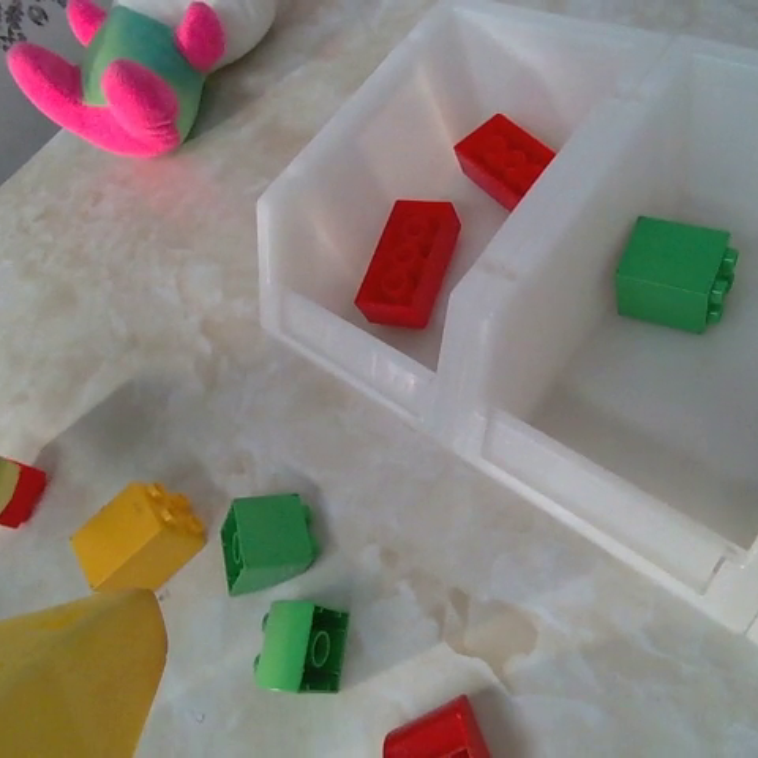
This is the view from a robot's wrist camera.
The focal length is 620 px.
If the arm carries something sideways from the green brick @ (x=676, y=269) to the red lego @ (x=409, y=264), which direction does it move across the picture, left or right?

Left.

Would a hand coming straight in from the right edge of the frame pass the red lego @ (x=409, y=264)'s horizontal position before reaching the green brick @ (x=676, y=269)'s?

No.

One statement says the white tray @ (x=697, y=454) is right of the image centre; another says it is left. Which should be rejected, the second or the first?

The second.

